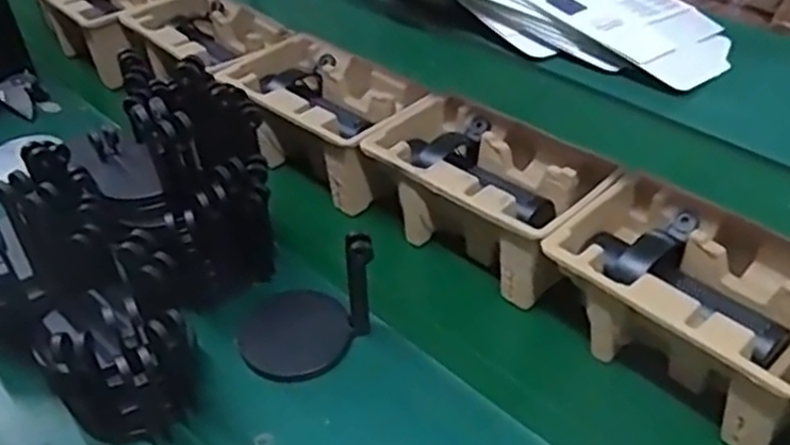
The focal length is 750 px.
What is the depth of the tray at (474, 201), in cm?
75.2
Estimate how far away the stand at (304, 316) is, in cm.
64.0
